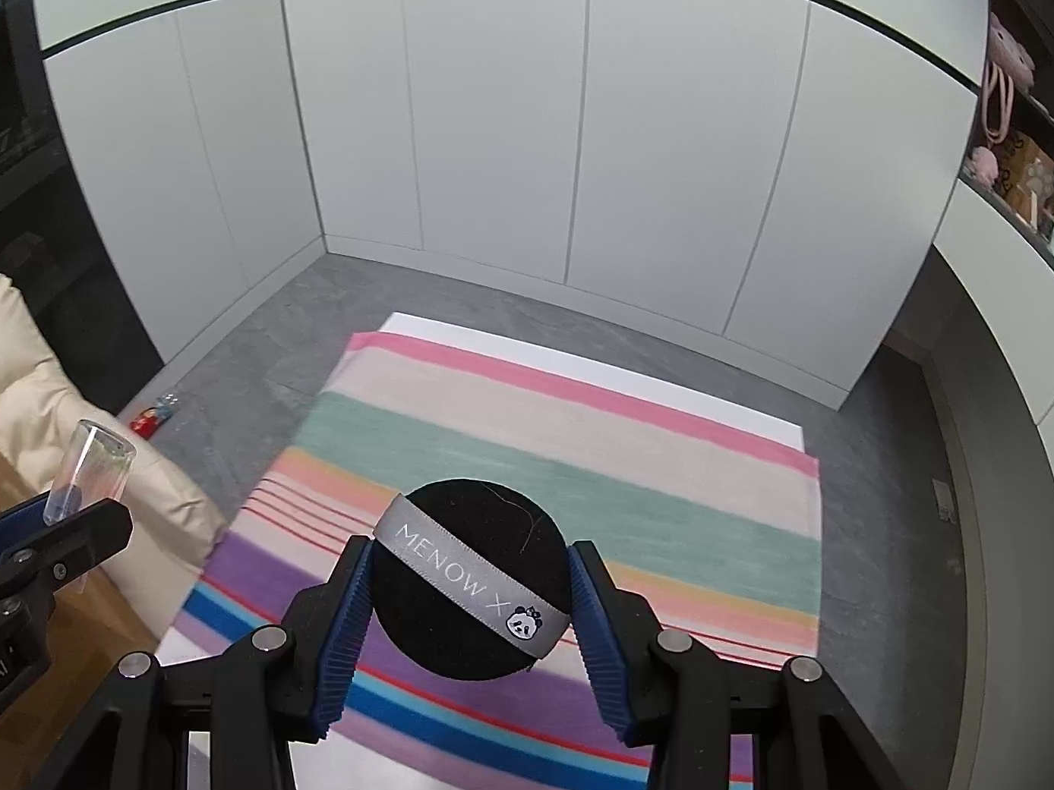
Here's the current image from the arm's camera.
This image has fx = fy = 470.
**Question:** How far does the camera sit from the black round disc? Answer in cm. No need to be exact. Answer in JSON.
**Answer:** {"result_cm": 12}

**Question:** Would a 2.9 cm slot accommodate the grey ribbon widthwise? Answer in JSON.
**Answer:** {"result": true}

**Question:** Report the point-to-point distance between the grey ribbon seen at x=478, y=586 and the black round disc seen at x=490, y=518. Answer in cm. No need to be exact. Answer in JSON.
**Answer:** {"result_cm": 2}

